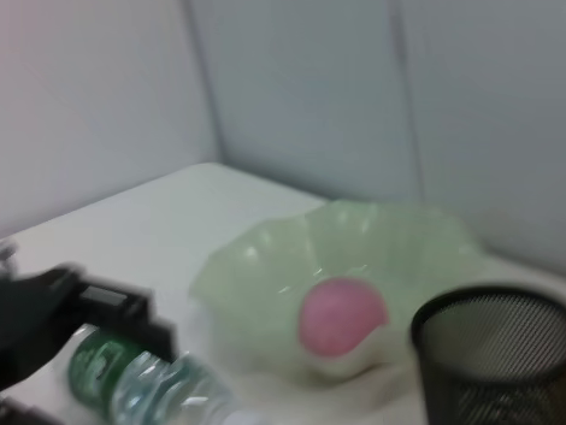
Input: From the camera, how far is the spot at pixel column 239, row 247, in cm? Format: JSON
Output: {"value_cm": 59.6}
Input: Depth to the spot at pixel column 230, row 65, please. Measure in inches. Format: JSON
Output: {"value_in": 34.7}
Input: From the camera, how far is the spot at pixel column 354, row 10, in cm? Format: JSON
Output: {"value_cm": 65.1}
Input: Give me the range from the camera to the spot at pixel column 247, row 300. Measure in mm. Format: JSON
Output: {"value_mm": 572}
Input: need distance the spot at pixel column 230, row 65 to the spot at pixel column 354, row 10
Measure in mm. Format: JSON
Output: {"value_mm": 263}
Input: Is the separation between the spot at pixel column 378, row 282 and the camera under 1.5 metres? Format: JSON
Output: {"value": true}
